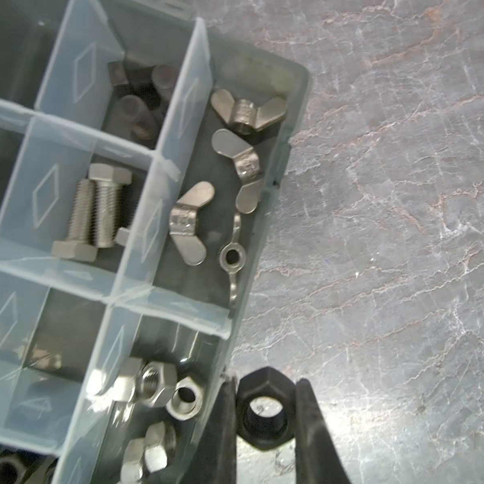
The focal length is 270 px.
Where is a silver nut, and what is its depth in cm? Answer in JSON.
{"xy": [161, 434], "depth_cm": 16.9}
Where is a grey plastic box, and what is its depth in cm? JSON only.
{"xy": [5, 330], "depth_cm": 15.3}
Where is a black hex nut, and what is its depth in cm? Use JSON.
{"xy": [268, 430], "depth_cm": 8.3}
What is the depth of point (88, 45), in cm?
15.8
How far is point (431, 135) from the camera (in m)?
0.21
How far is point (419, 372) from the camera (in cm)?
20.6
